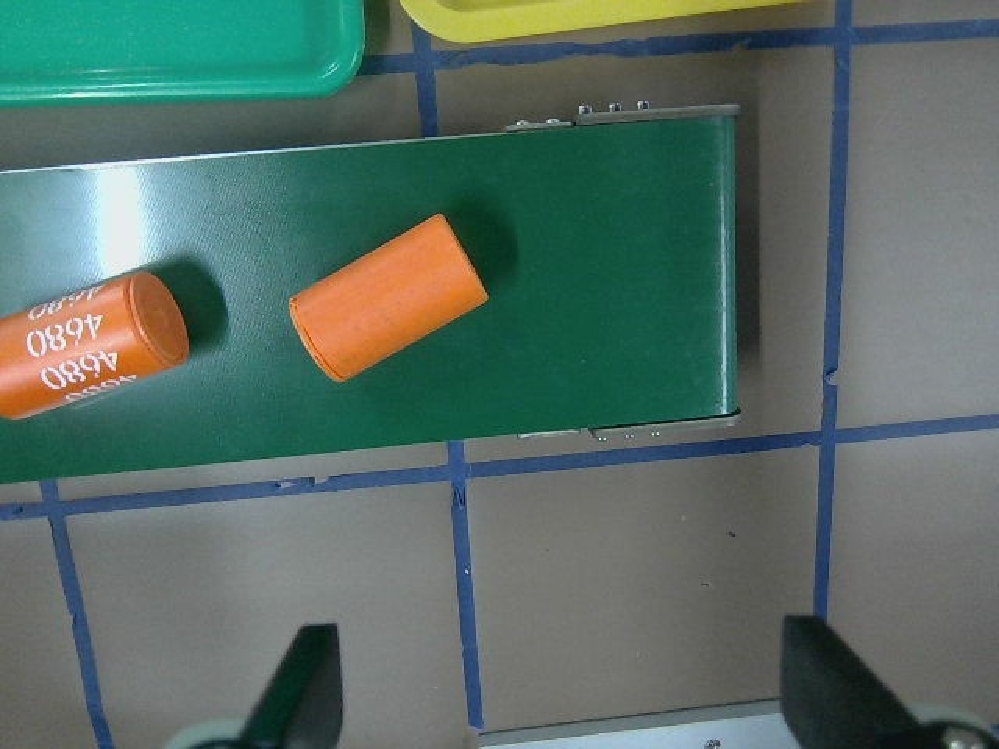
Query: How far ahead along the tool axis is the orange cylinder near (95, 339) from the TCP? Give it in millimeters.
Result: 172
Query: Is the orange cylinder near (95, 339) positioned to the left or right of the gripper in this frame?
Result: left
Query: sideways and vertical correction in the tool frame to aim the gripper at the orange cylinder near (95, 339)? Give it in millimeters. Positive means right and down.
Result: -195, -55
